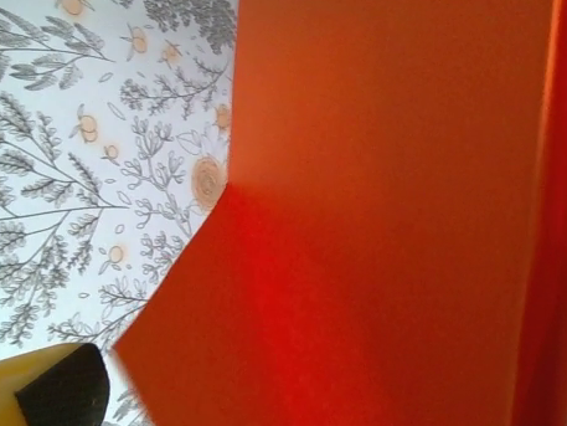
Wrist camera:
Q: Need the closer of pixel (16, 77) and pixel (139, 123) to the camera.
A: Pixel (16, 77) is the nearer one.
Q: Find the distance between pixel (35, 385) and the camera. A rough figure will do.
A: Pixel (35, 385) sits about 0.08 m away.
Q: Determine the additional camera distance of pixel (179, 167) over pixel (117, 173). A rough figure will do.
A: Around 0.05 m deeper.
